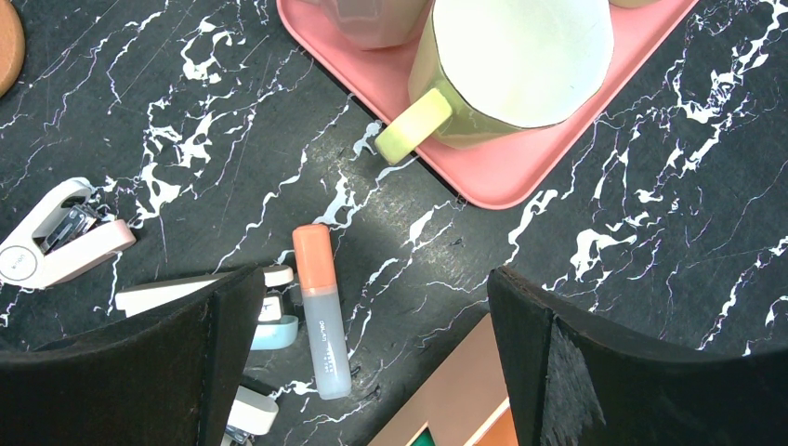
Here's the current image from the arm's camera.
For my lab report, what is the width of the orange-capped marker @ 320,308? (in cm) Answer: Around 2.3 cm, I'd say.
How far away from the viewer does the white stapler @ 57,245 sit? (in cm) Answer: The camera is 23.8 cm from the white stapler @ 57,245.
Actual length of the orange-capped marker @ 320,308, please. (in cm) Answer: around 11.8 cm
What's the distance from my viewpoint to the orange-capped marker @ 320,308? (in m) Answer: About 0.264 m from the camera.
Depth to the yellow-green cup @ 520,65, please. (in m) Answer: I'd estimate 0.171 m.
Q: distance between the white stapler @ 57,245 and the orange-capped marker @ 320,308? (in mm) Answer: Straight line: 161 mm.
